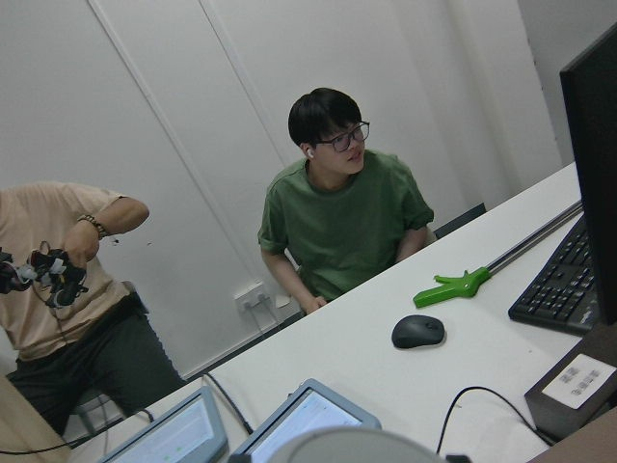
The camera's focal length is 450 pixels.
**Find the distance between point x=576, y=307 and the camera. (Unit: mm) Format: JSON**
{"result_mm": 738}

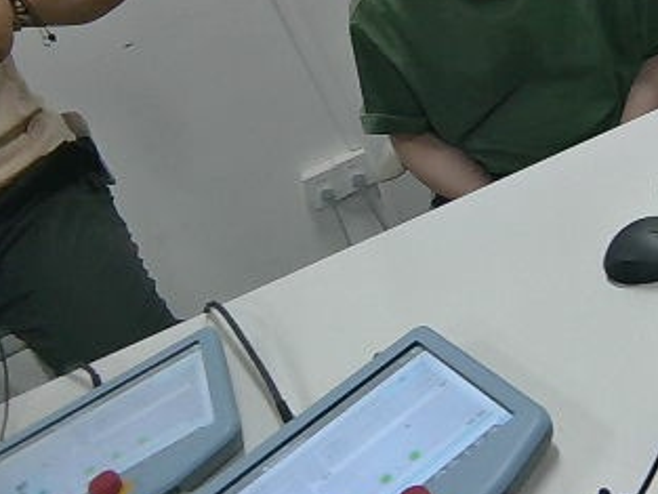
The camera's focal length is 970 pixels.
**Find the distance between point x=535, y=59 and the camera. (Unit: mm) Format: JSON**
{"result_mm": 1383}

